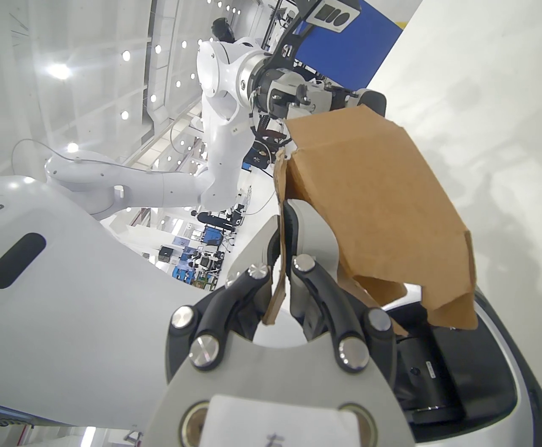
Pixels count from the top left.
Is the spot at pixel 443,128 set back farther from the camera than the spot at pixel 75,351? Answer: Yes.
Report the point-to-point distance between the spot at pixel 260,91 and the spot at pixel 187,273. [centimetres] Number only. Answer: 616.7
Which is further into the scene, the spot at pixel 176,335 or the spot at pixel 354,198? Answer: spot at pixel 354,198
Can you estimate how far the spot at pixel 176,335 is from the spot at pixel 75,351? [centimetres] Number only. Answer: 25.2
